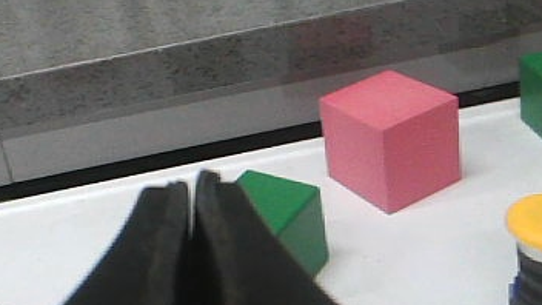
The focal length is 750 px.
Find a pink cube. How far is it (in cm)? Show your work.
Location: (388, 124)
Endpoints: (384, 73), (403, 207)
Size in pixels = √((403 − 384)² + (207 − 73)²) = 135 px
True size ≈ 8.9 cm
Distance from the camera = focal length × true size / size in pixels = 750 × 8.9 / 135 = 49.4 cm
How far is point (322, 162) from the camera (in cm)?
53.3
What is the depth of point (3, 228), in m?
0.523
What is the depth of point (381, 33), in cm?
53.6
